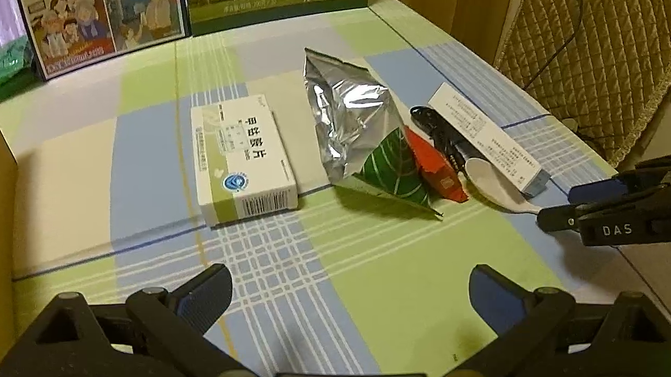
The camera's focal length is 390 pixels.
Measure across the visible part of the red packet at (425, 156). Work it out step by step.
True size ≈ 7.3 cm
Edge pixels: (405, 127), (458, 202)
Apparent size = √((458 - 405)² + (202 - 127)²) = 92 px
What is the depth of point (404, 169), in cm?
27.8
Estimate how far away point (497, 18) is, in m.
0.926
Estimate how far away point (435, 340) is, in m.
0.219
